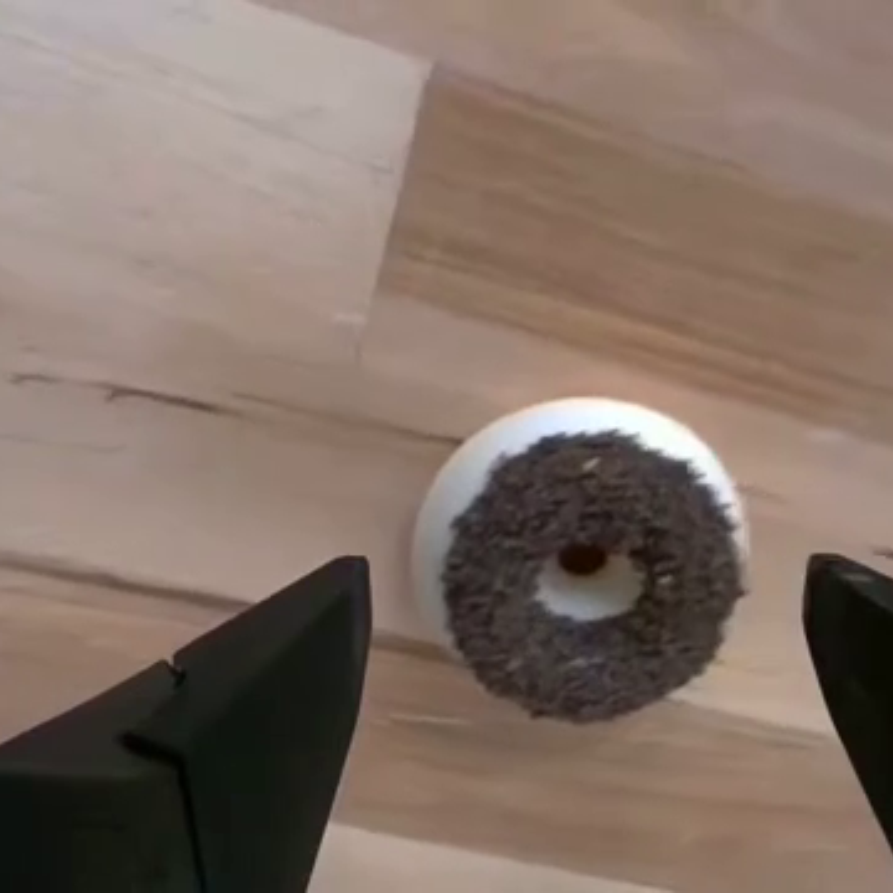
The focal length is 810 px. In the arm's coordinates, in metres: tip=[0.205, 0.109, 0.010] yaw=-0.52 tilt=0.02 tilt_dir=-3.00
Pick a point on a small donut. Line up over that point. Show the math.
Small donut: at (584, 559)
Spot straight below the gripper: (597, 558)
Error right in the picture ≈ -0.001 m
Error up in the picture ≈ -0.002 m
Picture right, in the arm's axes = (cos(yaw), sin(yaw)) = (cos(-0.52), sin(-0.52)) = (0.868, -0.497)
Picture up, in the arm's axes = (-sin(yaw), cos(yaw)) = (0.497, 0.868)
Move = error right × picture right + error up × picture up = -0.001 × (0.868, -0.497) + (-0.002) × (0.497, 0.868) = (-0.002, -0.001) m
New position = tip + move = (0.205, 0.109) + (-0.002, -0.001) = (0.203, 0.108) m
Distance to move = √((-0.002)² + (-0.001)²) = 0.002 m
Lined up to begin with (within 0.02 m)? 0.002 < 0.02, so yes
